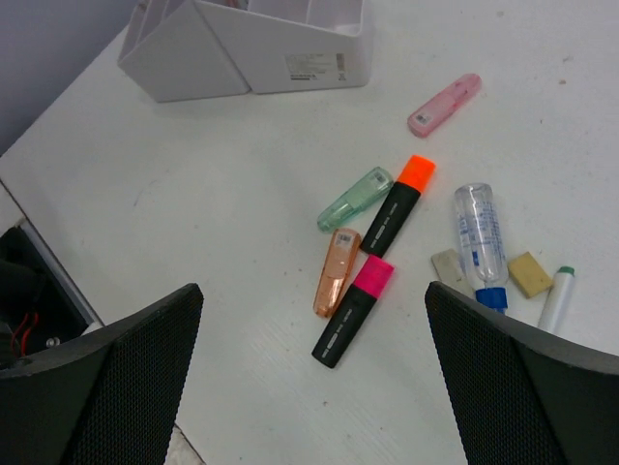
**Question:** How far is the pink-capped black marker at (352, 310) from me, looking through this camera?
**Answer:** 0.332 metres, roughly.

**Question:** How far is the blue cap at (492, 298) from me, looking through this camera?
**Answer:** 0.296 metres, roughly.

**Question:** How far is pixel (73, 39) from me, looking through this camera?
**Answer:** 0.576 metres, roughly.

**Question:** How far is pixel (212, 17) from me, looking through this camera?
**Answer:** 0.353 metres, roughly.

